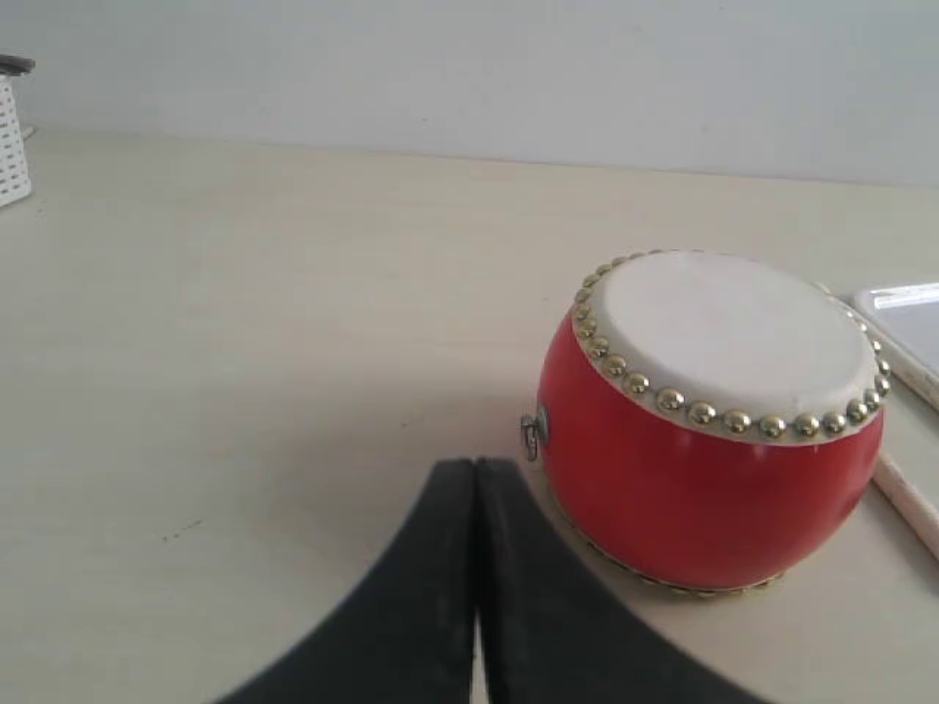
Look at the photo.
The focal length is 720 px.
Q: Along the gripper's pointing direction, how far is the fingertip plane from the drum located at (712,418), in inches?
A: About 4 in
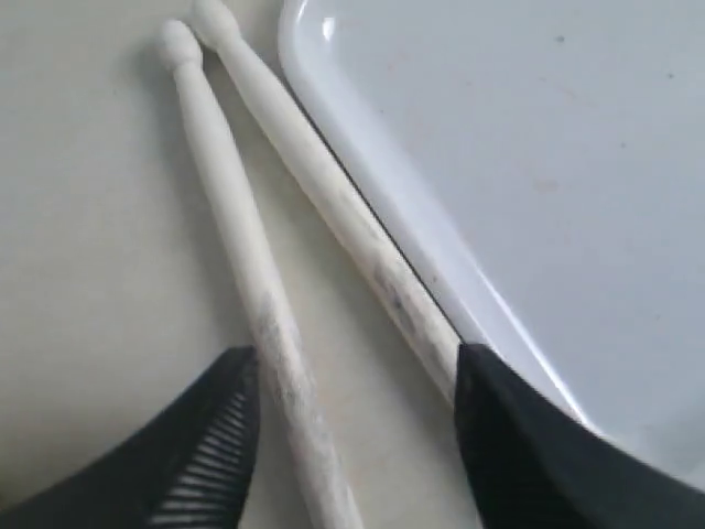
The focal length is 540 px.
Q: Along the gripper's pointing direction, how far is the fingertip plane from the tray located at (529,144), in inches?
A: About 3 in
